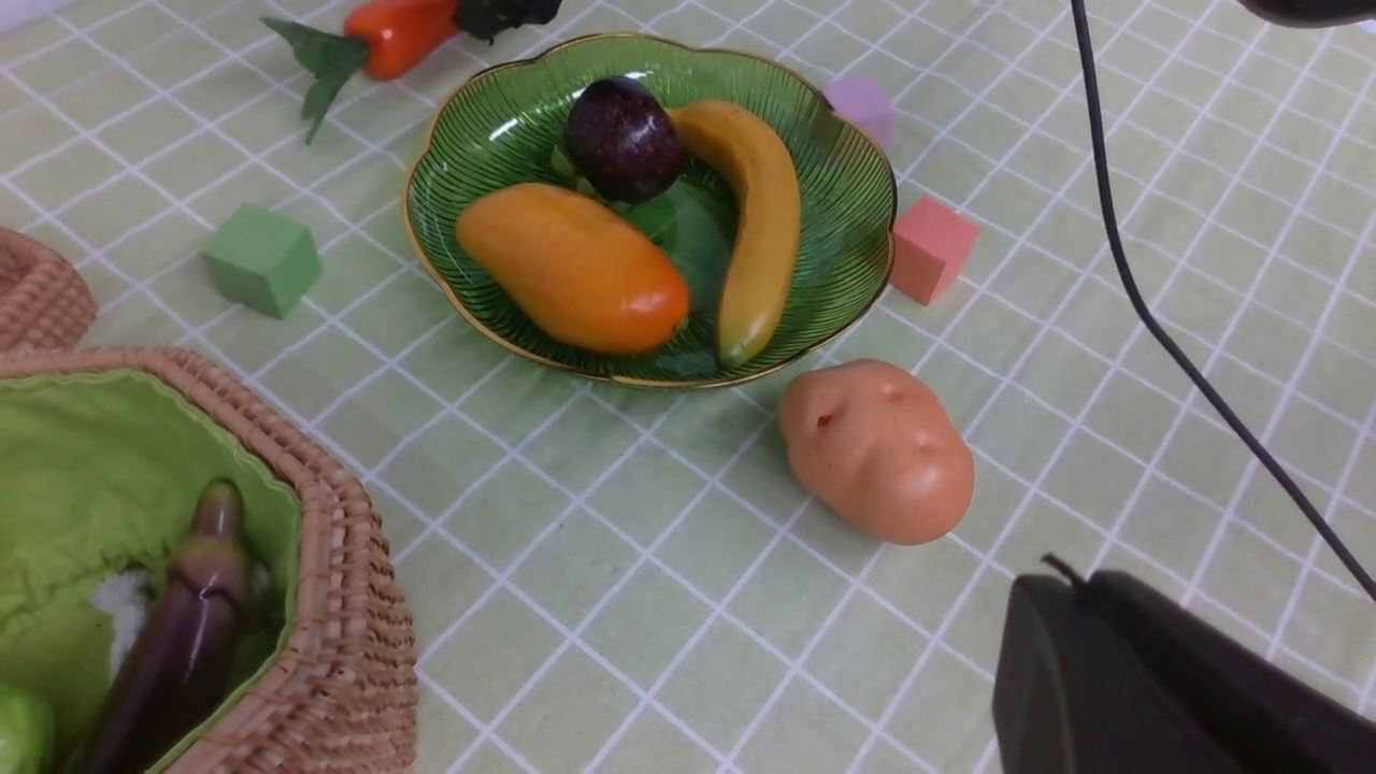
Query: Do you know how wide the plate is in inches? Roughly is fine. Reply in plain English.
Result: 10 inches wide.
Query: Now find how far the plate located at (495, 135) is from the eggplant located at (169, 689). I need it in inches. Roughly is fine. Reply in plain English.
Result: Roughly 13 inches.
Query: The basket located at (323, 718) or the eggplant located at (169, 689): which one is farther away from the camera? Reply in plain English.
Result: The farther one is the eggplant.
